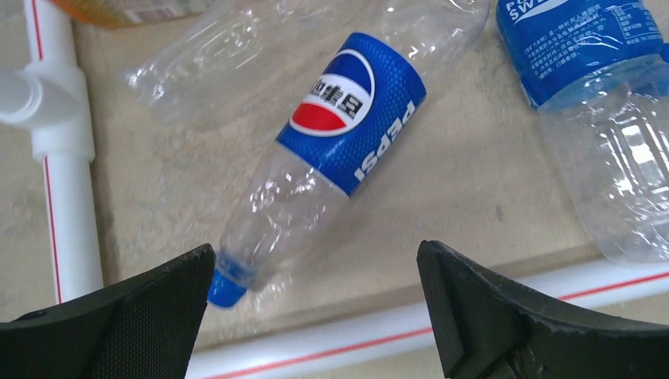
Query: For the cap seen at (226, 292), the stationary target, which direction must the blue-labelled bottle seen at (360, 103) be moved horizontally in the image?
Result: Left
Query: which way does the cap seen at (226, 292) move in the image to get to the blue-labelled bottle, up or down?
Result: Up
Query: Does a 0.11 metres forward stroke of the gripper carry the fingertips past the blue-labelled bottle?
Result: Yes
